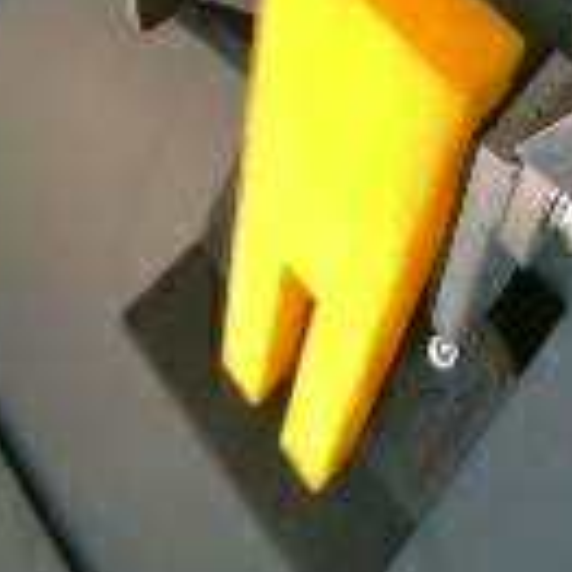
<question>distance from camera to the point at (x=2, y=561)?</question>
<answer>About 13.3 in from the camera.</answer>
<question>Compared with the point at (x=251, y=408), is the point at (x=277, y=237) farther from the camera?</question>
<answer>Nope</answer>
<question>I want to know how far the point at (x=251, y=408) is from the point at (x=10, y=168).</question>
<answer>My estimate is 6.9 in.</answer>
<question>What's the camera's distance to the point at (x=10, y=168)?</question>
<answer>Its depth is about 13.5 in.</answer>
